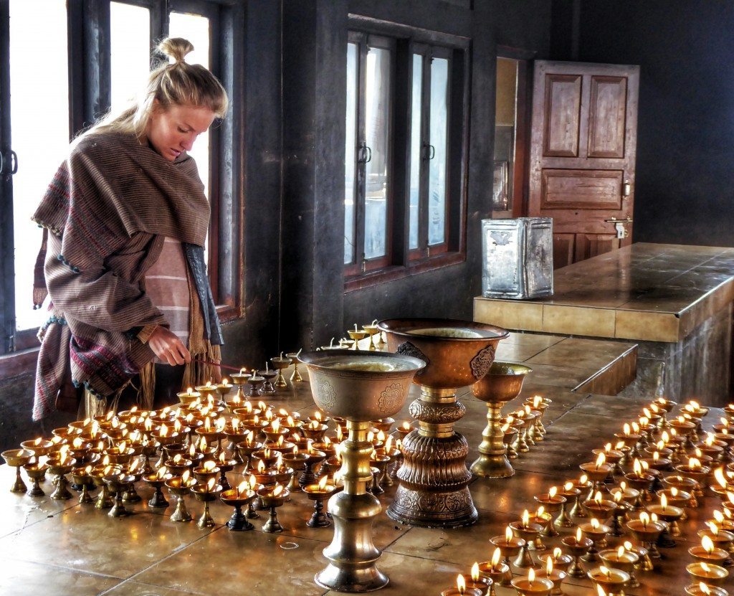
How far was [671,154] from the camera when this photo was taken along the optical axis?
37.2ft

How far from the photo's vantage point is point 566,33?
11.2 metres

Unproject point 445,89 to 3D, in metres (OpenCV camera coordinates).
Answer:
(0.69, -1.82, 8.59)

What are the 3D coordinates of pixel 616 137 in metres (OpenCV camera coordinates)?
(2.56, -1.65, 10.09)

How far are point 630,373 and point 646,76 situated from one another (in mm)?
6821

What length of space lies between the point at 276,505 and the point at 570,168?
27.2 ft

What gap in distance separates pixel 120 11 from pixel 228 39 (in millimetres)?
893

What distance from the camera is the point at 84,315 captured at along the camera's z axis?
9.66 ft

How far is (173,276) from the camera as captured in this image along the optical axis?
315 centimetres

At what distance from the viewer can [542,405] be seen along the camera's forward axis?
3.45m

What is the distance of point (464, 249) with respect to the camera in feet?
29.6

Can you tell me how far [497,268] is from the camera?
6.08 m

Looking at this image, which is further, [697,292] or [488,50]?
[488,50]

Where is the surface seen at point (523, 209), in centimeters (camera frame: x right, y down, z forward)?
(168, -96, 1058)

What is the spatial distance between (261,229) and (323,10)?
1.47 meters

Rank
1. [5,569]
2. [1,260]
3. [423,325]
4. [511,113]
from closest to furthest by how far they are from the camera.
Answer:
[5,569]
[423,325]
[1,260]
[511,113]

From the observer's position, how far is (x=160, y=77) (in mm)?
2941

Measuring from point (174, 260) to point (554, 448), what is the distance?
1.36m

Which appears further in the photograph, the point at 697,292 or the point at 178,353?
the point at 697,292

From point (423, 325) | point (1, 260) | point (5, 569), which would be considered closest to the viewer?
point (5, 569)

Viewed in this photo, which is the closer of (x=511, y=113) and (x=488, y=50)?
(x=488, y=50)

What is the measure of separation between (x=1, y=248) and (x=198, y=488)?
2452 millimetres

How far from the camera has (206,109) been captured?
2955 mm
